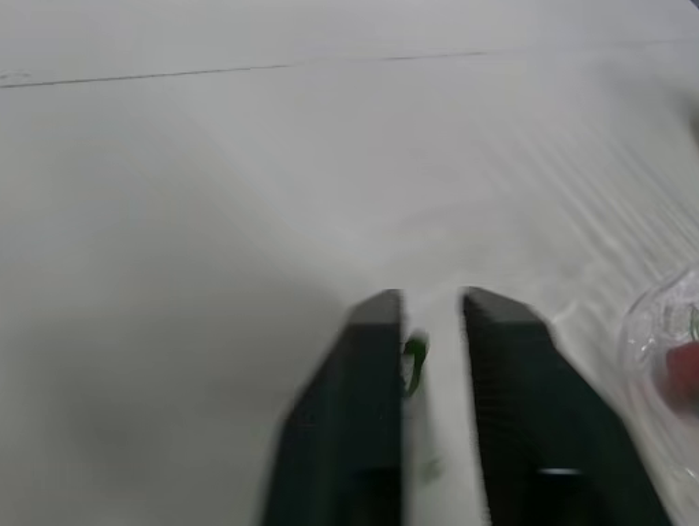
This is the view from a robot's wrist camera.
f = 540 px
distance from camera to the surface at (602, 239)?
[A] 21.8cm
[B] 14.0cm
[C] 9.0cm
[A] 21.8cm
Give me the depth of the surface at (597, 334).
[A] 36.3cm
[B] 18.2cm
[B] 18.2cm
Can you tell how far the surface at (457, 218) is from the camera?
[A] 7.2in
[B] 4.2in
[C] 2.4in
[A] 7.2in
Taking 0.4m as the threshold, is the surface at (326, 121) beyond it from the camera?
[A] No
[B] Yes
[A] No
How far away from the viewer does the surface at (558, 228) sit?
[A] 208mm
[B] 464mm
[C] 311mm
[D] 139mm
[A] 208mm
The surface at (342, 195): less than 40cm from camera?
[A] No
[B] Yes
[B] Yes
